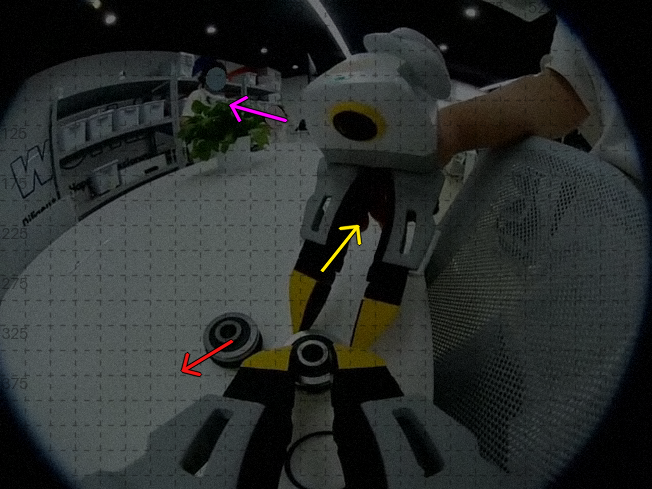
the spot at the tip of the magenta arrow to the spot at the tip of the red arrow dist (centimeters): 82.7
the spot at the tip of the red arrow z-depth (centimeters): 11.8
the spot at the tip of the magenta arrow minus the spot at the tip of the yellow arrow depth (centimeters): 44.2
